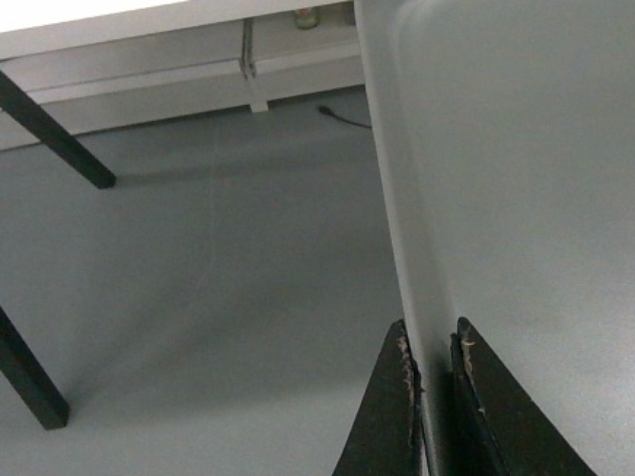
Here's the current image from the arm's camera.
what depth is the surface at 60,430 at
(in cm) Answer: 107.7cm
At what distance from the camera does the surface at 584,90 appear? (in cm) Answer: 13.4cm
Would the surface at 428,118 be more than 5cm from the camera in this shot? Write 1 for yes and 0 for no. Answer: 1
